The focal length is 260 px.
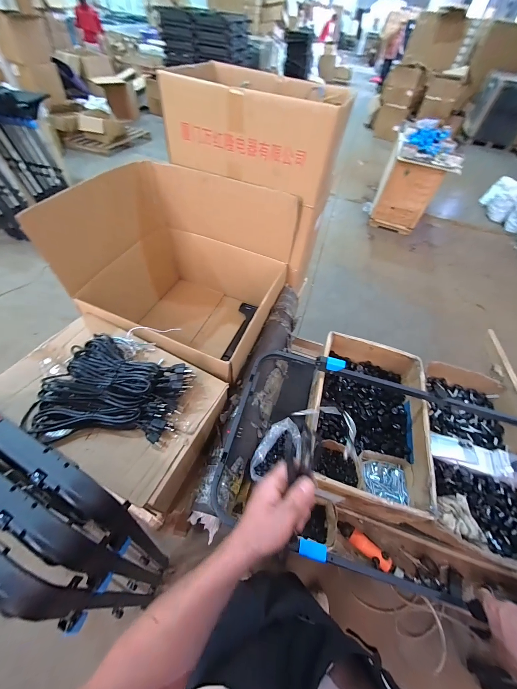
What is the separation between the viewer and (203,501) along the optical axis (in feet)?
2.014

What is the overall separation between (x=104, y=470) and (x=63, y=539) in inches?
6.45

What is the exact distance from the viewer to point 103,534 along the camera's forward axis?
49.7 cm

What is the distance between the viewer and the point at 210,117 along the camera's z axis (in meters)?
0.780

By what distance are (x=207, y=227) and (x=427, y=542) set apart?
1.327 meters

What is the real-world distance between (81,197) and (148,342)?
460 millimetres

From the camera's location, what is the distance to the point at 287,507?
1.163ft

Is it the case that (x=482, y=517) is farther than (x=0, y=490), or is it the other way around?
(x=482, y=517)

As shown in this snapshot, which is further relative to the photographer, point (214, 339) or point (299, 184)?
point (214, 339)

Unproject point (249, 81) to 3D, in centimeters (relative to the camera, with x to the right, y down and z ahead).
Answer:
(-3.2, -97.5, 96.9)

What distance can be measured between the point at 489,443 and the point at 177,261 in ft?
4.690

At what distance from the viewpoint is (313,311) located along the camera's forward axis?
2194mm

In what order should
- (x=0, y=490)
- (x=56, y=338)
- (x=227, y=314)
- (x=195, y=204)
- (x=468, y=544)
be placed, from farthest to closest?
(x=227, y=314), (x=195, y=204), (x=56, y=338), (x=468, y=544), (x=0, y=490)

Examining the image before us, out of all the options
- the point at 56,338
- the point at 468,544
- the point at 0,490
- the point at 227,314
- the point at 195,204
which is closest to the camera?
the point at 0,490

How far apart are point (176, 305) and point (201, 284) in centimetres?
16.0

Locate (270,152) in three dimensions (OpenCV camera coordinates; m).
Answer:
(0.036, -0.580, 0.788)

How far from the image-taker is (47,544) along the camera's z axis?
1.363ft

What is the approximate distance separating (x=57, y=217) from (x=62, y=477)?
671mm

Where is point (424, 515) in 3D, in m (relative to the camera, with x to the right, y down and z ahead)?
(0.416, 0.429, 0.656)

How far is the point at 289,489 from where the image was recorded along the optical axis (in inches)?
14.37

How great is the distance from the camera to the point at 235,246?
3.766 feet

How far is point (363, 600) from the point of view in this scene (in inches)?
46.13

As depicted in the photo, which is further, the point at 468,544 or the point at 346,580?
the point at 346,580
